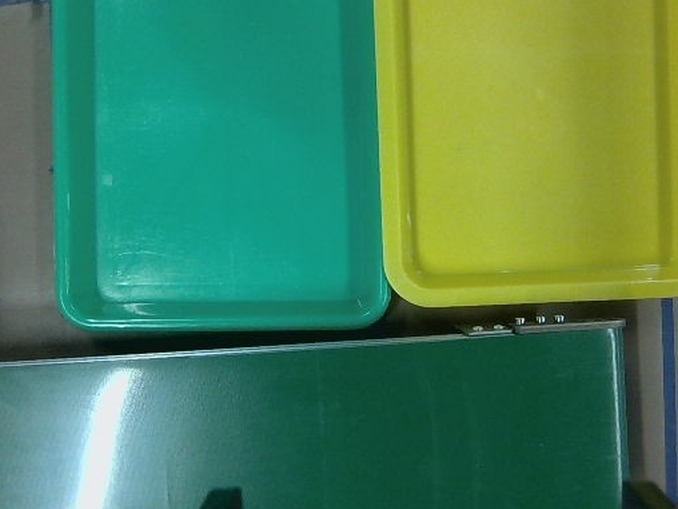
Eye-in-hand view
If you stood where the camera is, facing the same way, which way, right or left, would you turn your head to look straight at the green tray near (216, 155)?

Left.

Would tapping the green tray near (216, 155) from the left move it closer to the middle of the image?

Yes.

To slide the yellow tray near (549, 127) toward the centre of the photo, which side of it should you push on, left or right?

Right.

